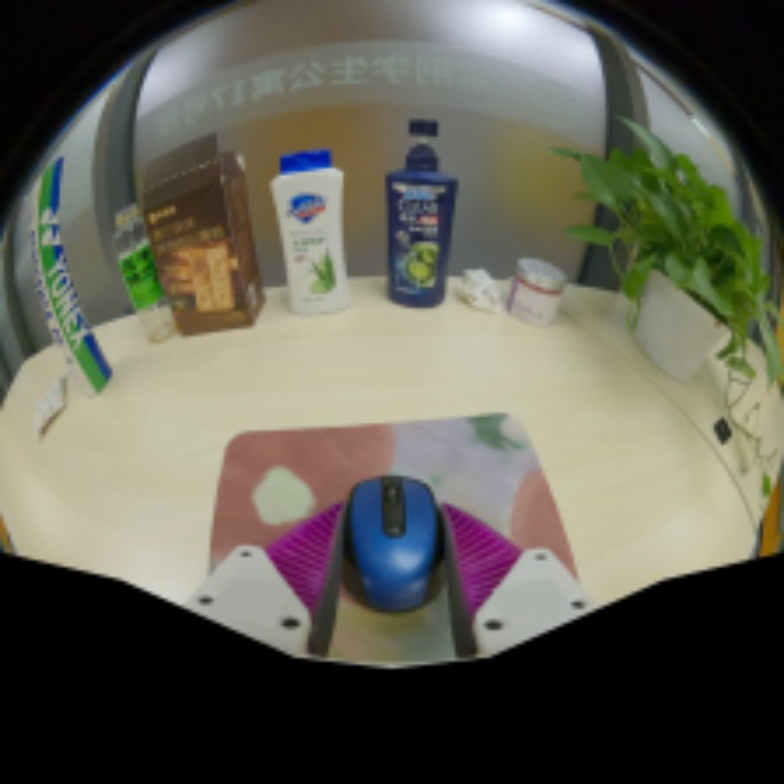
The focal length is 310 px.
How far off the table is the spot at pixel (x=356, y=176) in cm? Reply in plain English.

Its height is 15.0 cm.

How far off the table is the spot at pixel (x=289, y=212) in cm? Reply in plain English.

It's 13.6 cm up.

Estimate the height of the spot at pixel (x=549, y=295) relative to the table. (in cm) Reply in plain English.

It's 4.7 cm up.

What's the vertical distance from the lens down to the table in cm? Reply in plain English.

It's 20.4 cm up.

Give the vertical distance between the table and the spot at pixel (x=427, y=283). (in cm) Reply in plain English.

Its height is 4.0 cm.

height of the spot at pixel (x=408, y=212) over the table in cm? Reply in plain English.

It's 12.6 cm up.

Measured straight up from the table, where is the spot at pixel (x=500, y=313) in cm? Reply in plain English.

Its height is 0.0 cm.

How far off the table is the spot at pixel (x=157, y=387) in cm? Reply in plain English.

Its height is 0.0 cm.

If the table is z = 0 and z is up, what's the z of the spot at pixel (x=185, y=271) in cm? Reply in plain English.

It's 9.6 cm up.

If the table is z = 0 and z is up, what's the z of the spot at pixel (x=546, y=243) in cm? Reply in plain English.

Its height is 4.8 cm.

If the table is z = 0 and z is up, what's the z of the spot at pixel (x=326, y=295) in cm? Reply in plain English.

Its height is 2.9 cm.

